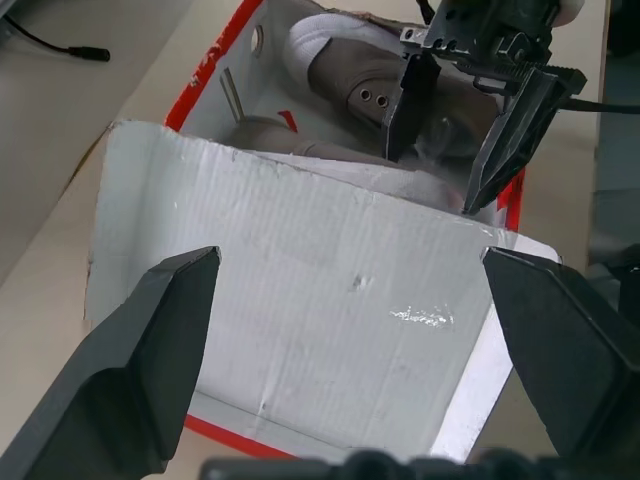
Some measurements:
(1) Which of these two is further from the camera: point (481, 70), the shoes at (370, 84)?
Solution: The shoes at (370, 84) is further away.
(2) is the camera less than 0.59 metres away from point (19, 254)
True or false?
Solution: true
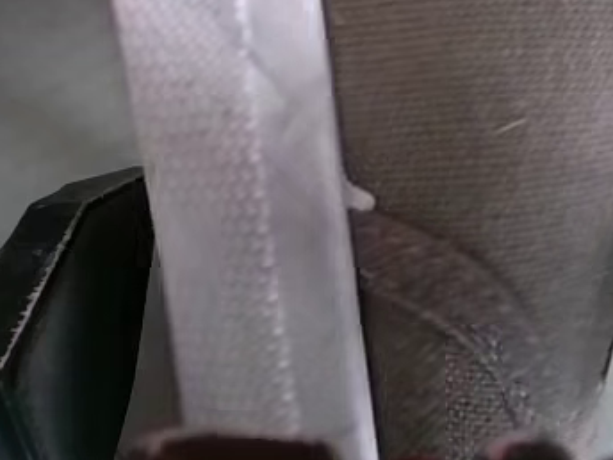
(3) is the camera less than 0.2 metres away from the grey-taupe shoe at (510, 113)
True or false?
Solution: true
